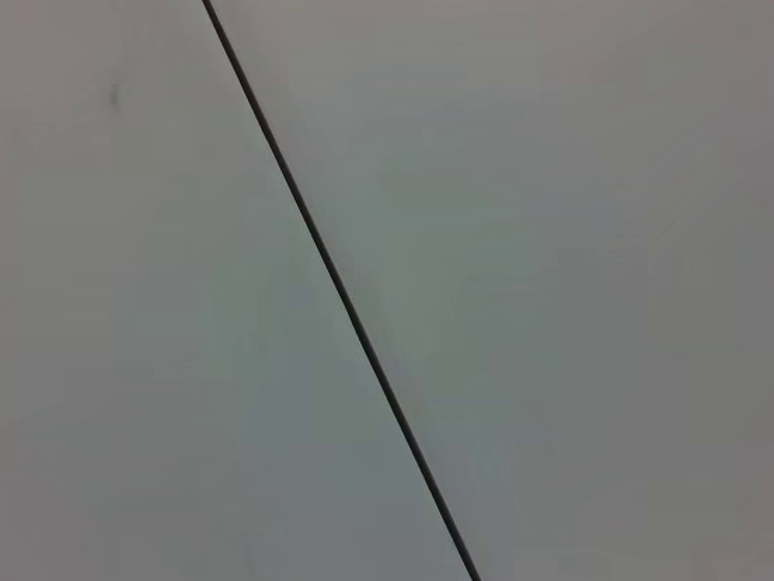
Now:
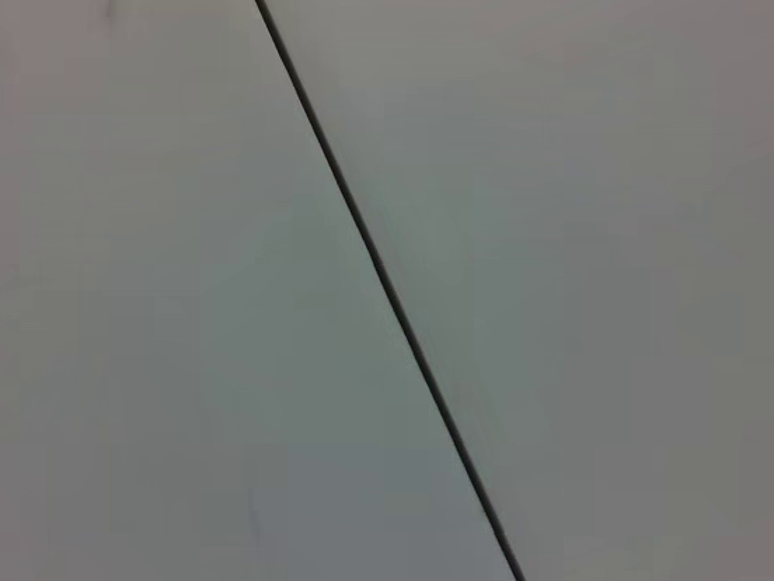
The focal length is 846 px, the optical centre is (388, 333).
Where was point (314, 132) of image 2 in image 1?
[297, 206]
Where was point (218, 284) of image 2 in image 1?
[211, 344]
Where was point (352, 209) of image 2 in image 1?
[331, 274]
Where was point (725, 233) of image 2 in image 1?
[665, 290]
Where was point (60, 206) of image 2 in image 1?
[69, 277]
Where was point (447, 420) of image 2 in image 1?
[420, 463]
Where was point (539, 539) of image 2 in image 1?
[505, 570]
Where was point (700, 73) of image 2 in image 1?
[639, 148]
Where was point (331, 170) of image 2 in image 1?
[312, 239]
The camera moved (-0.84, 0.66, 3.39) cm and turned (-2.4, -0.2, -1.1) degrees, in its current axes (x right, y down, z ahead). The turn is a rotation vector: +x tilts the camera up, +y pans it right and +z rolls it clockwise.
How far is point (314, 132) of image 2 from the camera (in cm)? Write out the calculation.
Match in image 1: (297, 206)
Lens distortion: small
With the camera's turn undone = (297, 206) rotated by (2.4, 0.2, 1.1) degrees = (302, 168)
Shift in y = 168 − 132 = 36 px
Pixels from centre = 168 − 333 = -165 px
Depth = (focal length × move down − pixels from centre × move ahead) / shift = (846 × 0.66 − (-165) × 3.39) / 36 = (558.36 − (-559.35)) / 36 = 1117.71 / 36 = 31.0 cm
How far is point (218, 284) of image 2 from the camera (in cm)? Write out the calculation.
Match in image 1: (211, 344)
Lens distortion: small
With the camera's turn undone = (211, 344) rotated by (2.4, 0.2, 1.1) degrees = (214, 305)
Shift in y = 305 − 284 = 21 px
Pixels from centre = 305 − 333 = -28 px
Depth = (focal length × move down − pixels from centre × move ahead) / shift = (846 × 0.66 − (-28) × 3.39) / 21 = (558.36 − (-94.92)) / 21 = 653.28 / 21 = 31.1 cm
